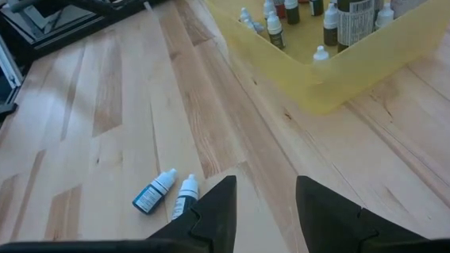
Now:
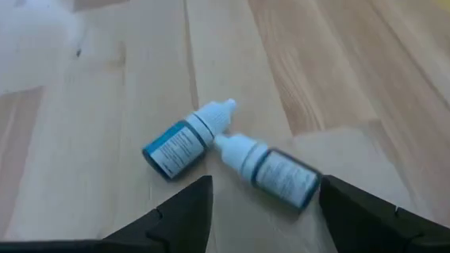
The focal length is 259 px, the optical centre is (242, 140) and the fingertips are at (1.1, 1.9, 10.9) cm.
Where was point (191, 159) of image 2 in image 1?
[155, 201]
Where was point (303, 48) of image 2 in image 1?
[212, 131]
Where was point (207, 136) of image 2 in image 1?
[162, 189]
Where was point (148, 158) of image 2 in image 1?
[135, 205]
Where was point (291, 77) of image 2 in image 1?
[205, 148]
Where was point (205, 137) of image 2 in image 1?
[161, 190]
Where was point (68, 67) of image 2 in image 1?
[93, 170]
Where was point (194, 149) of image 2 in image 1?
[156, 197]
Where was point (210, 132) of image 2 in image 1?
[163, 187]
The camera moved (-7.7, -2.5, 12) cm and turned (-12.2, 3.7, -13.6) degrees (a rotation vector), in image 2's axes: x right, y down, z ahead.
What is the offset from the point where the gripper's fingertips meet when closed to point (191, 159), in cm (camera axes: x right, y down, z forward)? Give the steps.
Match in image 1: (155, 201)
Lens distortion: small
Corrected for the turn = (155, 201) rotated by (12.2, -3.7, 13.6) degrees = (132, 122)
Parallax in x = 132 - 191 = -59 px
Pixels from centre = 132 - 242 = -110 px
Depth = (focal length × move right - pixels from centre × move ahead) / parallax = (259 × (-7.7) - (-110) × 12) / (-59) = (-1994.3 - (-1320)) / (-59) = -674.3 / (-59) = 11.4 cm
Right of the camera = (x - centre x) × depth / focal length = (191 - 242) × 11.4 / 259 = -2.2 cm
Down from the camera = (y - centre y) × depth / focal length = (159 - 140) × 11.4 / 259 = 0.8 cm
From the fingertips = (right, down, depth) - fingertips = (-2.2, 0.8, 11.4) - (1.1, 1.9, 10.9) = (-3.3, -1.1, 0.5) cm
Between the fingers? maybe
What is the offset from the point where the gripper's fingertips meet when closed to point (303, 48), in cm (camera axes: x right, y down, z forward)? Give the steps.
Match in image 1: (212, 131)
Lens distortion: small
Corrected for the turn = (212, 131) rotated by (12.2, -3.7, 13.6) degrees = (204, 65)
Parallax in x = 204 - 303 = -99 px
Pixels from centre = 204 - 242 = -38 px
Depth = (focal length × move right - pixels from centre × move ahead) / parallax = (259 × (-7.7) - (-38) × 12) / (-99) = (-1994.3 - (-456)) / (-99) = -1538.3 / (-99) = 15.5 cm
Right of the camera = (x - centre x) × depth / focal length = (303 - 242) × 15.5 / 259 = 3.7 cm
Down from the camera = (y - centre y) × depth / focal length = (48 - 140) × 15.5 / 259 = -5.5 cm
From the fingertips = (right, down, depth) - fingertips = (3.7, -5.5, 15.5) - (1.1, 1.9, 10.9) = (2.6, -7.4, 4.6) cm
Between the fingers? no
